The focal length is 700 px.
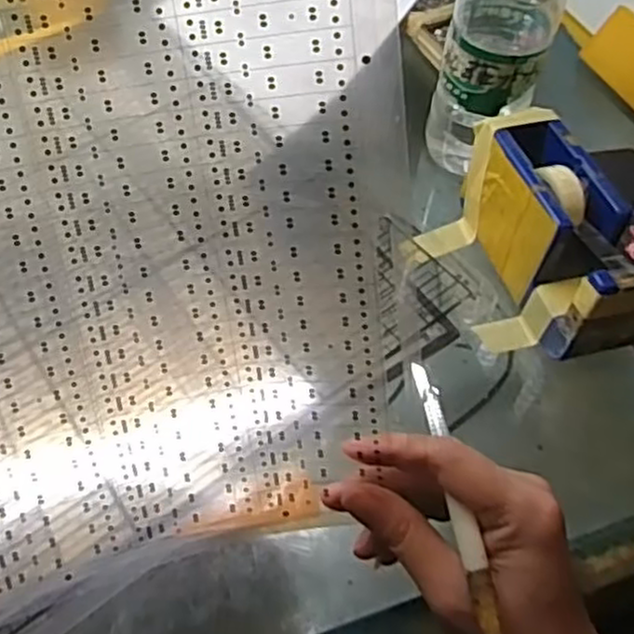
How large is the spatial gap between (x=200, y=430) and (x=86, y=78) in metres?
0.161

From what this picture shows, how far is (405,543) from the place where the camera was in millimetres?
335

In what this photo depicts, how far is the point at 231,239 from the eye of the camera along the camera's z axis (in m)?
0.275

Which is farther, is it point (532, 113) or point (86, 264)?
point (532, 113)

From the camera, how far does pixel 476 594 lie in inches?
12.55

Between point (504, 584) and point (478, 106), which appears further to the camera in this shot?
point (478, 106)

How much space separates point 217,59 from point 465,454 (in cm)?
19.5

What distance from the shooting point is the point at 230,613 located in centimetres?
36.9

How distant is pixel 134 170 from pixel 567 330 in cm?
26.9

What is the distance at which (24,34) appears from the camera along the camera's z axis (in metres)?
0.222

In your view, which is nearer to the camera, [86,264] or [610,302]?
[86,264]

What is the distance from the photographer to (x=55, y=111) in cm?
23.8

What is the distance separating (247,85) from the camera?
0.241 metres

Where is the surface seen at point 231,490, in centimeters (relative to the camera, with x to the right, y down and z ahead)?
(-4.1, 7.5, 33.8)

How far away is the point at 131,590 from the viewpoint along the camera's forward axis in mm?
369

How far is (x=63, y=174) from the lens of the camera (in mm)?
249

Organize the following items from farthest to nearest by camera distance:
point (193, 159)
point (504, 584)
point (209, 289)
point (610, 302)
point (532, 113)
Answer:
point (532, 113) → point (610, 302) → point (504, 584) → point (209, 289) → point (193, 159)

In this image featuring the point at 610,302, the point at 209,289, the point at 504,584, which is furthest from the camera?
the point at 610,302

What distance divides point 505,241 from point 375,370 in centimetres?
19.0

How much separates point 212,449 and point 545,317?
22.5 cm

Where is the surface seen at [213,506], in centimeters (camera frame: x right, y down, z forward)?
(-5.0, 8.3, 34.0)

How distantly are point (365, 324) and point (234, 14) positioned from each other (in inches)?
5.29

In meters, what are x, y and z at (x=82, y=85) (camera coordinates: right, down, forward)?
(-0.085, -0.083, 0.235)
